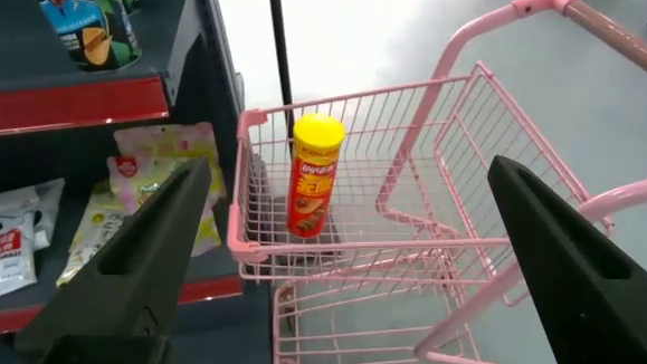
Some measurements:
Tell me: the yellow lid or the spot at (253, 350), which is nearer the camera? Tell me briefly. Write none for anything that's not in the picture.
Pretty sure it's the yellow lid.

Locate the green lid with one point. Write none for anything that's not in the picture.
none

